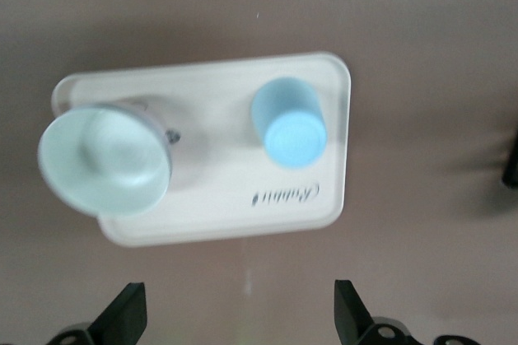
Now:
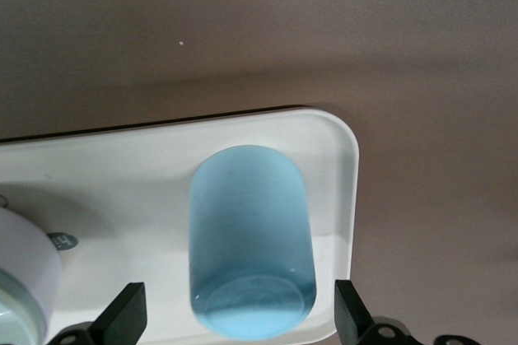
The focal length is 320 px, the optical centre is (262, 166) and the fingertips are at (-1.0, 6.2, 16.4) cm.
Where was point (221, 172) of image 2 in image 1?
[273, 87]
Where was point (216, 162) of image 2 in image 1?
[269, 85]
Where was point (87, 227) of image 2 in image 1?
[188, 127]
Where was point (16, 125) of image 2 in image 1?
[161, 58]
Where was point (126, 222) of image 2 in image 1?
[212, 125]
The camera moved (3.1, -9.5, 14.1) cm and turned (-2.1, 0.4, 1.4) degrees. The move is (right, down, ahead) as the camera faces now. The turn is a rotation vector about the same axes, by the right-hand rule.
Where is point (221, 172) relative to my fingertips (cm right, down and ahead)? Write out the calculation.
In image 1: (273, 87)
Lens distortion: small
Without the rotation = (273, 87) rotated by (2.1, -0.4, -1.4) degrees = (269, 74)
Shift in y = 74 − 172 = -98 px
Pixels from centre = 74 − 166 = -92 px
Depth = (focal length × move down − pixels from centre × move ahead) ÷ shift = (320 × (-9.5) − (-92) × 14.1) ÷ (-98) = (-3040 − (-1297.2)) ÷ (-98) = -1742.8 ÷ (-98) = 17.8 cm
Right of the camera = (x − centre x) × depth ÷ focal length = (221 − 262) × 17.8 ÷ 320 = -2.3 cm
Down from the camera = (y − centre y) × depth ÷ focal length = (172 − 166) × 17.8 ÷ 320 = 0.3 cm
From the fingertips = (right, down, depth) − fingertips = (-2.3, 0.3, 17.8) − (-1.0, 6.2, 16.4) = (-1.3, -5.9, 1.4) cm
Between the fingers? no
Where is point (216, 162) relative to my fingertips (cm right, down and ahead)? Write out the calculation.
In image 1: (269, 85)
Lens distortion: small
Without the rotation = (269, 85) rotated by (2.1, -0.4, -1.4) degrees = (265, 72)
Shift in y = 72 − 162 = -90 px
Pixels from centre = 72 − 166 = -94 px
Depth = (focal length × move down − pixels from centre × move ahead) ÷ shift = (320 × (-9.5) − (-94) × 14.1) ÷ (-90) = (-3040 − (-1325.4)) ÷ (-90) = -1714.6 ÷ (-90) = 19.1 cm
Right of the camera = (x − centre x) × depth ÷ focal length = (216 − 262) × 19.1 ÷ 320 = -2.7 cm
Down from the camera = (y − centre y) × depth ÷ focal length = (162 − 166) × 19.1 ÷ 320 = -0.2 cm
From the fingertips = (right, down, depth) − fingertips = (-2.7, -0.2, 19.1) − (-1.0, 6.2, 16.4) = (-1.7, -6.4, 2.7) cm
Between the fingers? no
